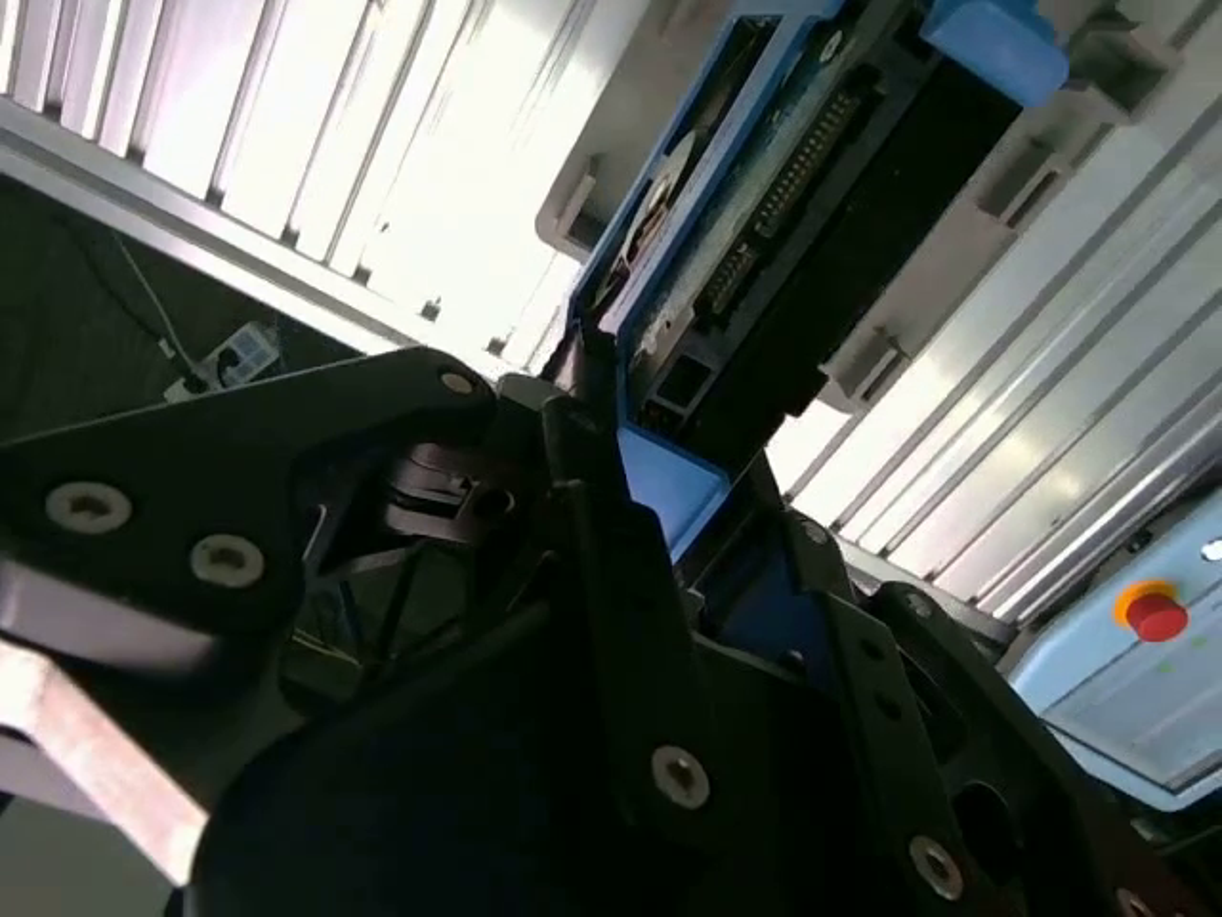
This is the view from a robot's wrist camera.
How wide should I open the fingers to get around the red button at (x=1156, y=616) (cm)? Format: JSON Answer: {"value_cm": 2.8}
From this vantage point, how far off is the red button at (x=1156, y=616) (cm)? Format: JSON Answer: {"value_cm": 43.7}
